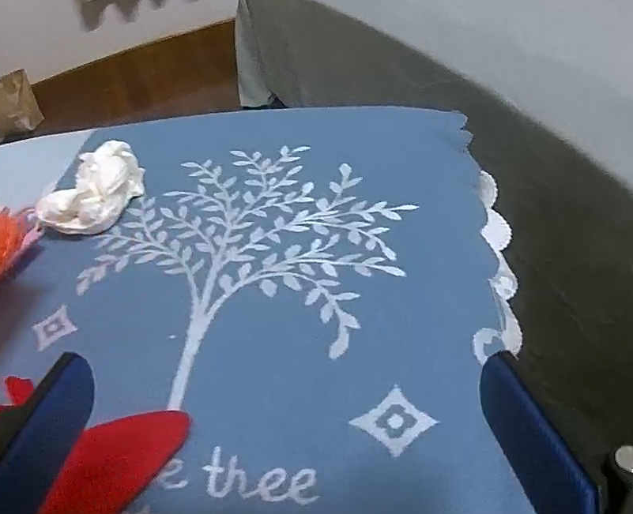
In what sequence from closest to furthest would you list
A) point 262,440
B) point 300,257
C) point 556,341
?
point 262,440
point 300,257
point 556,341

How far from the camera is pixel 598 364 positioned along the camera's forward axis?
487 mm

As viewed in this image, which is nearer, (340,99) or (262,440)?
(262,440)

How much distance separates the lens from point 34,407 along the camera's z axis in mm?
82

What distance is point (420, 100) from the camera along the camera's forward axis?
71.4 cm

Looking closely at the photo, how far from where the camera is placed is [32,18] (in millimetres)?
1586

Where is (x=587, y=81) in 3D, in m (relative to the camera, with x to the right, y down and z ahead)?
(0.327, -0.203, 0.486)

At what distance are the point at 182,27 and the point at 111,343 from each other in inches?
79.16

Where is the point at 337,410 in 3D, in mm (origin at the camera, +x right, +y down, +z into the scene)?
(9, 64, 196)

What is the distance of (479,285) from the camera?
0.244 m

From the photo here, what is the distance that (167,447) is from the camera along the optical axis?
180 millimetres

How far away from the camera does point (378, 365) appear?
0.210m

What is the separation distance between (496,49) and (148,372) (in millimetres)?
606

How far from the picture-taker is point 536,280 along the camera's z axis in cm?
57.0

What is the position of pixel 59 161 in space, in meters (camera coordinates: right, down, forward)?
(-0.232, -0.085, 0.389)

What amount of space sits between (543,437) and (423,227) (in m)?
0.199

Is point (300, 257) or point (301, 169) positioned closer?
point (300, 257)

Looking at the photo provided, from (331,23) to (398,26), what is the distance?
0.772 ft

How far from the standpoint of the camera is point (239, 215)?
0.300m

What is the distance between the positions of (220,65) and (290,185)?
6.241 ft

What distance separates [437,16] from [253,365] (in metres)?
0.705

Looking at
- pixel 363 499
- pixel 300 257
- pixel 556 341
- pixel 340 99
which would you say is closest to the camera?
pixel 363 499

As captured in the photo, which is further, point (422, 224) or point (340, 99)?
point (340, 99)
